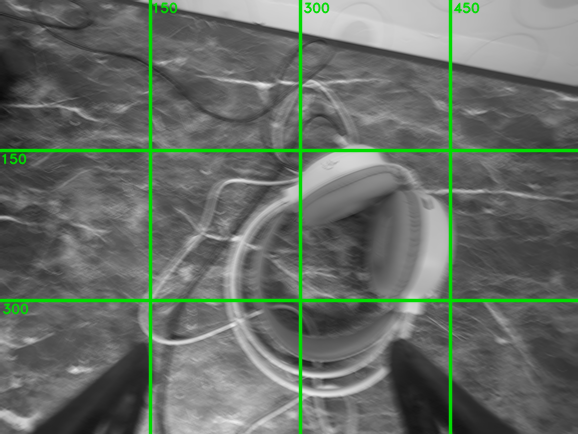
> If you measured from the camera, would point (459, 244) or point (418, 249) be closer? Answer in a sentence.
Point (418, 249) is nearer.
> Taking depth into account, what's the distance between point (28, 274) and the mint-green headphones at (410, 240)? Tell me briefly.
Approximately 41.8 centimeters.
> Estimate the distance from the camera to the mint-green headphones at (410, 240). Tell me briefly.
Approximately 20.6 centimeters.
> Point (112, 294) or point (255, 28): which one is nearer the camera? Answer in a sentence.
Point (112, 294) is closer to the camera.
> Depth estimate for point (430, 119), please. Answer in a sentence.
That's 35.2 centimeters.
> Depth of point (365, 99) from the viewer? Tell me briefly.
Looks like 35.6 centimeters.
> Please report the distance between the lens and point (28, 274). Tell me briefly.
27.0 centimeters, roughly.
